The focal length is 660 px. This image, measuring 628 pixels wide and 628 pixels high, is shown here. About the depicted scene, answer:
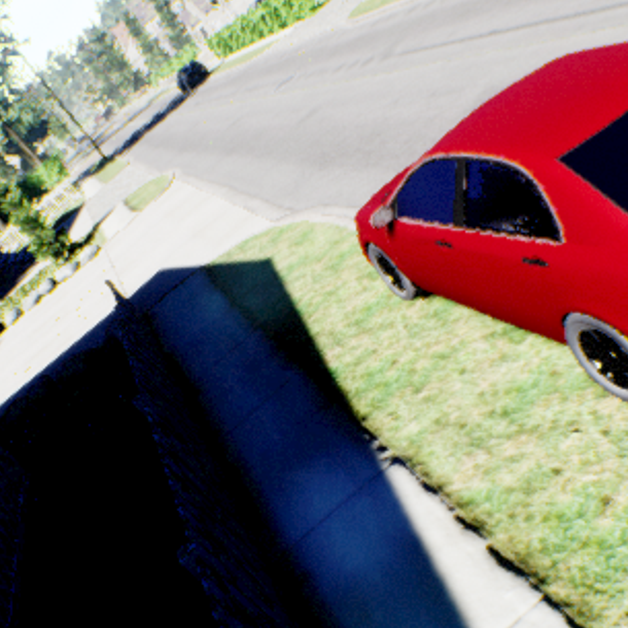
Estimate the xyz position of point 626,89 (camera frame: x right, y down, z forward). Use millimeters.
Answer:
(1831, -1287, 4102)

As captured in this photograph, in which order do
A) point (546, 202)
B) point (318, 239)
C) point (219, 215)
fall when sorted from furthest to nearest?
point (219, 215) > point (318, 239) > point (546, 202)

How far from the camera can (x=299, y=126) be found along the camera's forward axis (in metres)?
17.6

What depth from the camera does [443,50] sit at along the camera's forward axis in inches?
576

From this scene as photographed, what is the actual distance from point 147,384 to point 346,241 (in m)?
3.78

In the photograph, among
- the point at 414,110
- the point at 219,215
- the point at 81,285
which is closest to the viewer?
the point at 414,110

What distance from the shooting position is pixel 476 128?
4.93 m

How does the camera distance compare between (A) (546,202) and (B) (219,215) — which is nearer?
(A) (546,202)

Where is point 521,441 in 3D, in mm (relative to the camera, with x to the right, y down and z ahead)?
(1420, 892, 4480)

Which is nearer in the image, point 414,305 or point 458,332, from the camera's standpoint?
point 458,332

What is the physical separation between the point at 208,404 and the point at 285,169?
825 cm

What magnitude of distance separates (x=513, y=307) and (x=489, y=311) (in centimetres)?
52

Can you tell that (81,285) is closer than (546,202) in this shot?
No

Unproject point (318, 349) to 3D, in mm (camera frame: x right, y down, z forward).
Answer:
(40, 418, 7270)

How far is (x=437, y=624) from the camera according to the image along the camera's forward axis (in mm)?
3712

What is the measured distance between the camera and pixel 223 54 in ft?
184

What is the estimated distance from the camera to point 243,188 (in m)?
15.9

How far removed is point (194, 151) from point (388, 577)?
933 inches

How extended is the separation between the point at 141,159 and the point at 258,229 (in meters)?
25.5

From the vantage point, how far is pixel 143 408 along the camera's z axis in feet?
19.2

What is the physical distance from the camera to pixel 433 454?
16.0 feet

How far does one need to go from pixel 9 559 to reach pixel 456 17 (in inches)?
586

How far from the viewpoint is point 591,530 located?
3.65m
